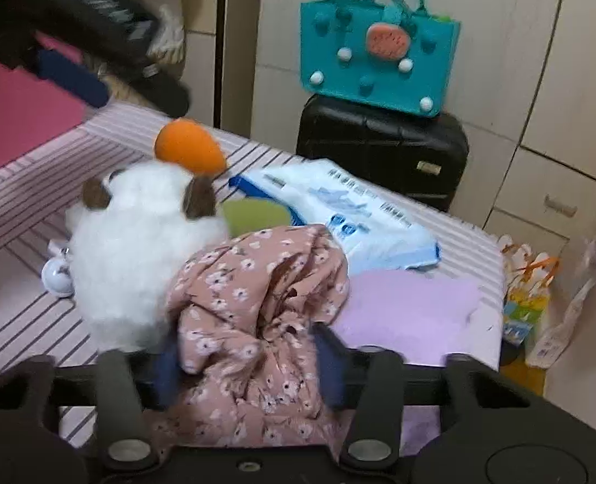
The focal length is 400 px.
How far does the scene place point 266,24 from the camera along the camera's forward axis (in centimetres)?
91.3

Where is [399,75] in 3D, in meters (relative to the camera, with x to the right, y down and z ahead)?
(0.202, -0.318, 0.724)

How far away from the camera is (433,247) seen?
243mm

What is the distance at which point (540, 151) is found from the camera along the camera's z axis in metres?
0.84

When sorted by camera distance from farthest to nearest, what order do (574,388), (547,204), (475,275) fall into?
(547,204) → (574,388) → (475,275)

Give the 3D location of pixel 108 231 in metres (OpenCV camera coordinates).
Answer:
(-0.068, -0.004, 0.137)

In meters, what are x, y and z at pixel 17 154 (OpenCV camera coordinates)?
(-0.234, -0.076, 0.280)

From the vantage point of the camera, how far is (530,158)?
862mm

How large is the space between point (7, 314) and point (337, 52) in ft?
2.43

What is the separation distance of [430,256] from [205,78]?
115.9 cm

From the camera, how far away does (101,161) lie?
0.28 m

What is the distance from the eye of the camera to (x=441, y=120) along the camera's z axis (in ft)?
2.60

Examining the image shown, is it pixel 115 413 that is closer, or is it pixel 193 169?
pixel 115 413

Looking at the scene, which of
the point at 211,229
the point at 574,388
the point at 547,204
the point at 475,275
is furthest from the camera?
the point at 547,204

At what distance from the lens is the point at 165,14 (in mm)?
1032

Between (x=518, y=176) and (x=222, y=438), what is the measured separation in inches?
39.65

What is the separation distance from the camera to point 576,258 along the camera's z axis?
0.86 m

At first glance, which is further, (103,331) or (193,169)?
(193,169)

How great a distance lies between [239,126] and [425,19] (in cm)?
72.7

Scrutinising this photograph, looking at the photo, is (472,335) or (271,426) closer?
(271,426)

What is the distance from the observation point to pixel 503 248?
1.00 metres

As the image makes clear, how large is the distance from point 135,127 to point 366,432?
339mm

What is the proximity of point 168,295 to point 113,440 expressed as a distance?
0.08 m
